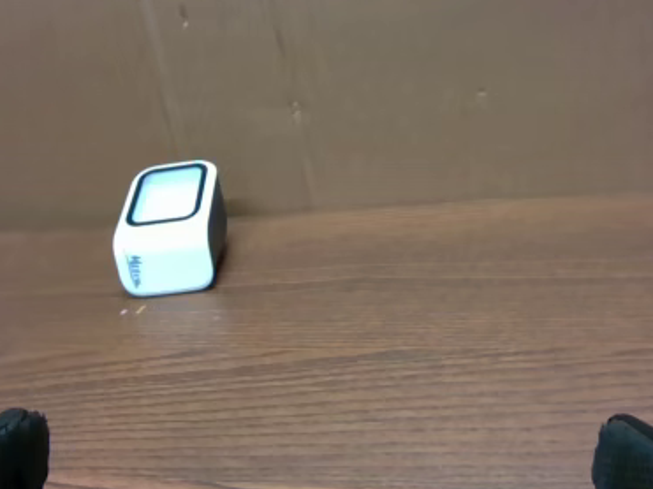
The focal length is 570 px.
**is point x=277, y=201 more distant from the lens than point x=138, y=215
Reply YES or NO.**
YES

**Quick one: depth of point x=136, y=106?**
64.7 cm

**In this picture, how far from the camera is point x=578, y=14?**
51.4 cm

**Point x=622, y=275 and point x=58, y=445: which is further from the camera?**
point x=622, y=275

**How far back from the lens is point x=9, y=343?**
49.6 cm

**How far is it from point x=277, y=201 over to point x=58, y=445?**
36.5 cm

